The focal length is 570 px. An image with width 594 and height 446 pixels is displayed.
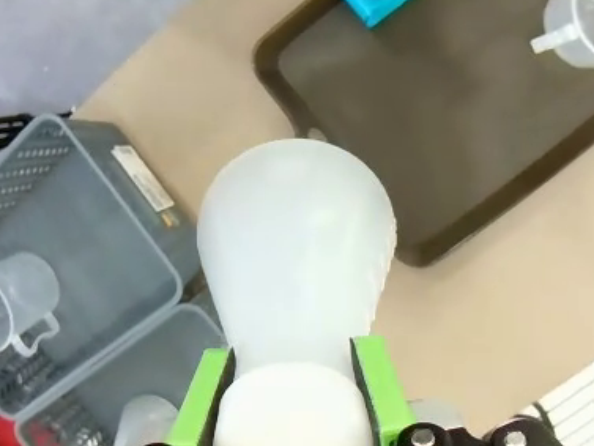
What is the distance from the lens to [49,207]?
65.1cm

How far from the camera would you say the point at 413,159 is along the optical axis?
58.1 cm

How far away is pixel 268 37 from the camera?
0.549m

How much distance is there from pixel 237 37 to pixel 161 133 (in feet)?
0.447

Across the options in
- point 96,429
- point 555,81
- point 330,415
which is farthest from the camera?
point 96,429

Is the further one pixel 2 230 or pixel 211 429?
pixel 2 230

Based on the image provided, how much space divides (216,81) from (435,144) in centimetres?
24.1

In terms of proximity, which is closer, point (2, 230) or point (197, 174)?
point (197, 174)

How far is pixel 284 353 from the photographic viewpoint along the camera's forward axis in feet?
0.451

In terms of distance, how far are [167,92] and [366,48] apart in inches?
8.70

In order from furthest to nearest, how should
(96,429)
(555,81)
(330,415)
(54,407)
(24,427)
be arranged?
1. (96,429)
2. (54,407)
3. (24,427)
4. (555,81)
5. (330,415)

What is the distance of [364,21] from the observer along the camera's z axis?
55.8 centimetres

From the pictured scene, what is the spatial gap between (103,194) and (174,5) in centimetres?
101.3

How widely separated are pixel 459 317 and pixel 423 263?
3.52 inches

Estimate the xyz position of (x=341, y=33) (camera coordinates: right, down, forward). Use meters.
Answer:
(0.047, -0.193, 0.565)

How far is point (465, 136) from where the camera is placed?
567 millimetres

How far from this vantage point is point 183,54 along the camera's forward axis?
598mm

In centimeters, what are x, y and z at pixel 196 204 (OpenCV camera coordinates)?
(-11.2, -2.1, 63.2)

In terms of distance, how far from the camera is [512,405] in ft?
2.046

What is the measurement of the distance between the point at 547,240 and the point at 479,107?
0.160 meters

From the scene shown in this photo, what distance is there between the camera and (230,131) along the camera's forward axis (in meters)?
0.608

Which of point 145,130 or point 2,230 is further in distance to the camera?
point 2,230

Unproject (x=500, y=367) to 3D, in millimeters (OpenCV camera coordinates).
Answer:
(235, 165, 616)
